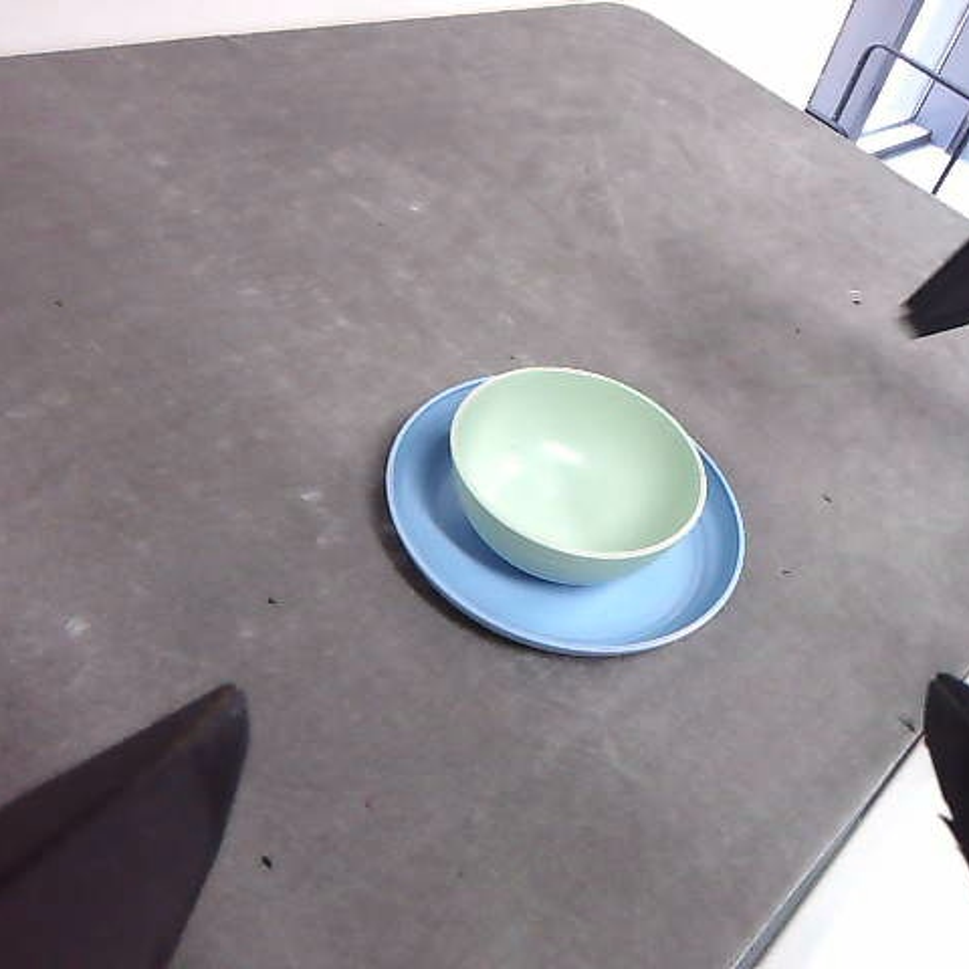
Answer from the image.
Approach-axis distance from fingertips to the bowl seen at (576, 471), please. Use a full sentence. For the fingertips to be even with the bowl seen at (576, 471), the arm must advance 40.6 cm.
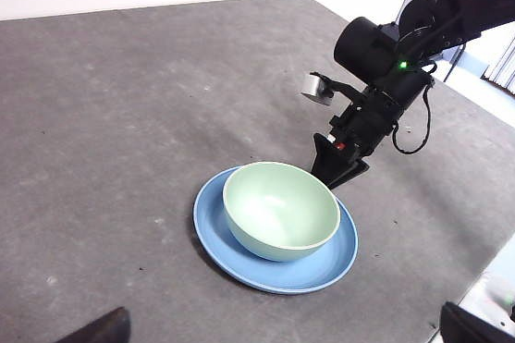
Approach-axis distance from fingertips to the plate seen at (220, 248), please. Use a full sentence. For the fingertips to be even with the plate seen at (220, 248), the arm must advance 32.1 cm.
